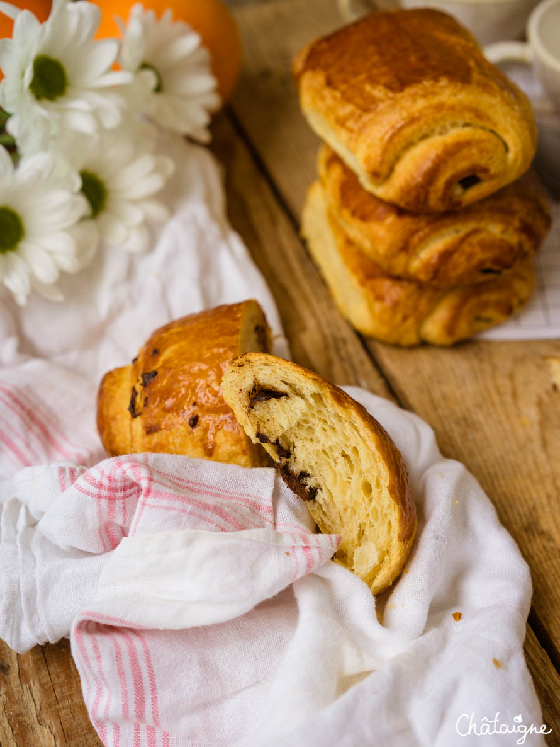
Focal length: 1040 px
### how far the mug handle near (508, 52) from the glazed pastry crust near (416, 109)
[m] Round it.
Around 0.09 metres.

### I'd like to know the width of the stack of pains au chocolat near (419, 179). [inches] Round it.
Something like 4 inches.

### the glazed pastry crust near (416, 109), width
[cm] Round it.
I'd estimate 7 centimetres.

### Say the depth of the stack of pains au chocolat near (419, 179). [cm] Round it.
40 centimetres from the camera.

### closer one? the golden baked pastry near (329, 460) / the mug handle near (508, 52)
The golden baked pastry is nearer.

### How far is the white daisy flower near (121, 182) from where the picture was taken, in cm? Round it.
The camera is 44 centimetres from the white daisy flower near (121, 182).

